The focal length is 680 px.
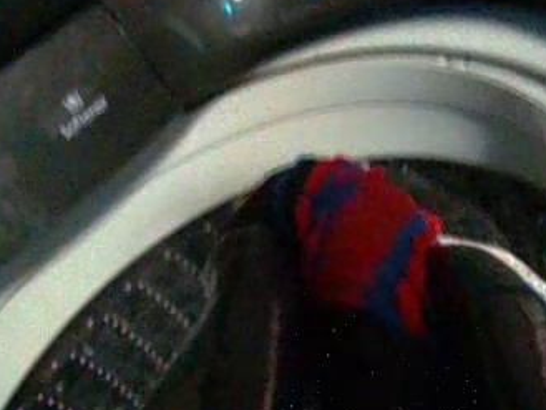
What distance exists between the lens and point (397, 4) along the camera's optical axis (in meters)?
0.38

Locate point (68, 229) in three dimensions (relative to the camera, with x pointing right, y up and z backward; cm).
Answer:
(-13.3, -1.6, -45.0)

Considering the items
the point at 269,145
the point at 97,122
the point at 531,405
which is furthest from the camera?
the point at 269,145

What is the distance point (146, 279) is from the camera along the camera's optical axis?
51.3 cm

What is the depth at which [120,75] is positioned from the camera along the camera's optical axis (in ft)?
1.31

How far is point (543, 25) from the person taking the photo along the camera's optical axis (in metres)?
0.32

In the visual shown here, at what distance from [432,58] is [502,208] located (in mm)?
101

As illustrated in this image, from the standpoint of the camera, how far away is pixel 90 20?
0.38m

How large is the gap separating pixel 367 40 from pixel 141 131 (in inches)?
5.85

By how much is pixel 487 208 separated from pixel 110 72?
240 mm

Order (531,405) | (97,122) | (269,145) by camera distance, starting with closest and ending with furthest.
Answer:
(531,405) → (97,122) → (269,145)

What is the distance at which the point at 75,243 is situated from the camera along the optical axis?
0.46 m

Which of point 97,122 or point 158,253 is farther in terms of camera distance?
point 158,253

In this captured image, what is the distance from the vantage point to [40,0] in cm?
36.0

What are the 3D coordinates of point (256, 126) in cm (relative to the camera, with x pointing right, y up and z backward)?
(-1.1, 5.3, -45.9)

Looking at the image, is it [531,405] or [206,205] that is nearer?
[531,405]

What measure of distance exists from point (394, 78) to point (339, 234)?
0.33 meters

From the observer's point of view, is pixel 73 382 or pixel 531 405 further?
pixel 73 382

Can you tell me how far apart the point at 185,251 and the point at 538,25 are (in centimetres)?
30.0

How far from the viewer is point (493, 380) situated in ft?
0.22

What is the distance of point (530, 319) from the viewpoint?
7.2cm

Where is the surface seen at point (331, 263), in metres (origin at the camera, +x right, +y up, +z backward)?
(0.007, -0.007, -0.084)

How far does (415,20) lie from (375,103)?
70mm
